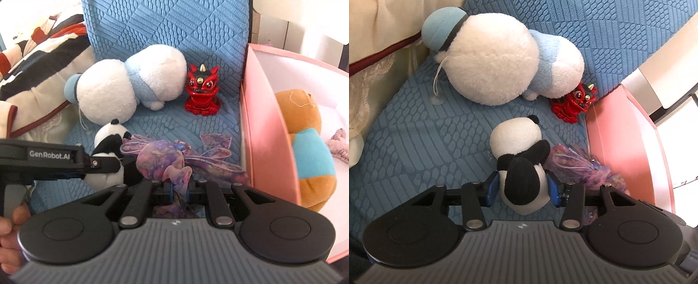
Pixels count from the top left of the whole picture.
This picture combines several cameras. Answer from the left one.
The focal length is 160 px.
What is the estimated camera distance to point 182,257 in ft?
0.133

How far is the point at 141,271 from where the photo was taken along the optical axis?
35 mm

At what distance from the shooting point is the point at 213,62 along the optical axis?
0.269m

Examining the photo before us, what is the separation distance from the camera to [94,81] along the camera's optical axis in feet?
0.768

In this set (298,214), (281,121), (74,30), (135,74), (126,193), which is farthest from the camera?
(74,30)

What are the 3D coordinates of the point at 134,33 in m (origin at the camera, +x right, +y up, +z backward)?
(-0.090, 0.216, -0.272)

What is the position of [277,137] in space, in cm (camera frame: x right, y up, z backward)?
(9.1, 0.2, -12.8)

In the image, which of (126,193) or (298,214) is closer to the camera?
(298,214)

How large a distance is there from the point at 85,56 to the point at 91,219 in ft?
1.301

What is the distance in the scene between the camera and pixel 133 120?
0.293 metres

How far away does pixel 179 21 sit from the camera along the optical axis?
227 mm

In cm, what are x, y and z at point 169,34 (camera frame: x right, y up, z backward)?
(-1.7, 19.2, -25.3)

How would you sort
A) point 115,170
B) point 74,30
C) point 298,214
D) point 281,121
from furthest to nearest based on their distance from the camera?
1. point 74,30
2. point 115,170
3. point 281,121
4. point 298,214

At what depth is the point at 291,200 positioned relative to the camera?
87 millimetres

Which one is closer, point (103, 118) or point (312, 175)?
point (312, 175)

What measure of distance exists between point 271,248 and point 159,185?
0.073m

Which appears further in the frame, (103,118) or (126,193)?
(103,118)

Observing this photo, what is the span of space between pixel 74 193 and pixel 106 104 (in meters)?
0.160

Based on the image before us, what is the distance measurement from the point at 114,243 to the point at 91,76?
272mm

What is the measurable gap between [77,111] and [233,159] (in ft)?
1.204

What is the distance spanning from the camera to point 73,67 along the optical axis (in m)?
0.291

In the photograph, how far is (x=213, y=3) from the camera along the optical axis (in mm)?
190

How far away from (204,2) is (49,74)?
0.337 meters
